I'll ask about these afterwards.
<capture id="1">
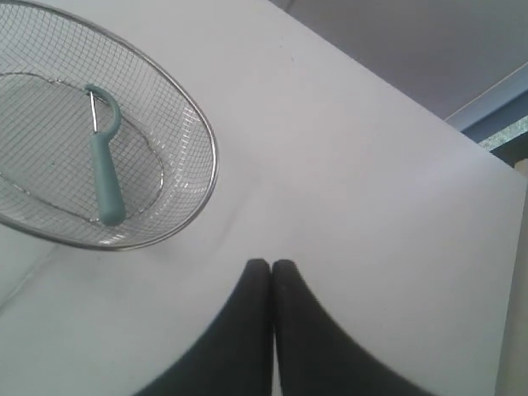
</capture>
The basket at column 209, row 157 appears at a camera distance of 42.7 cm.
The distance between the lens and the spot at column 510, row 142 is 106.7 cm.
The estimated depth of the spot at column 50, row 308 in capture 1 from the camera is 38.6 cm.
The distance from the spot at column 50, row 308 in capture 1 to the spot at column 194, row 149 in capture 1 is 20.2 cm.
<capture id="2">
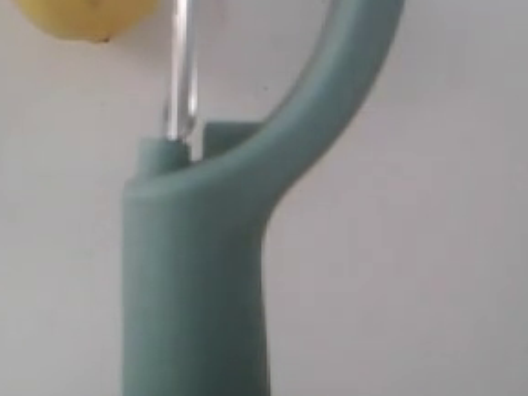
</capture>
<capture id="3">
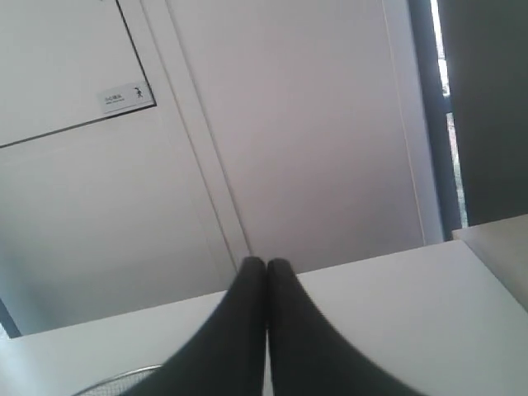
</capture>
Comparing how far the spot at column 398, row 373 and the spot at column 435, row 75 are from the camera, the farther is the spot at column 435, row 75.
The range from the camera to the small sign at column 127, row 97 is 119.7 cm.
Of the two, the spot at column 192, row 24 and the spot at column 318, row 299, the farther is the spot at column 192, row 24.
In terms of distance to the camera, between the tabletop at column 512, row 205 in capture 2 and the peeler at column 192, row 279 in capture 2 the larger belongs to the tabletop.
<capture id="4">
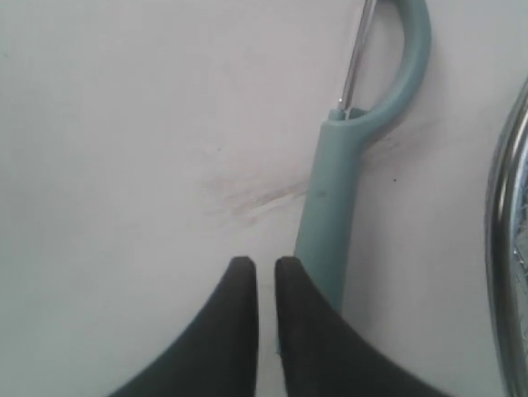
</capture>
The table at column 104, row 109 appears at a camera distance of 17.5 cm.
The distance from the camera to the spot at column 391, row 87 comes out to 18.2 cm.
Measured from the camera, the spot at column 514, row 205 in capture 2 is 34.9 cm away.
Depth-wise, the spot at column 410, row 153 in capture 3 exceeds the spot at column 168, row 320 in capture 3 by 35.1 cm.
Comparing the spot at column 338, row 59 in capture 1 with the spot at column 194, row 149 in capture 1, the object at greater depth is the spot at column 338, row 59 in capture 1.
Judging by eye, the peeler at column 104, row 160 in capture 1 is 43.1 cm from the camera.
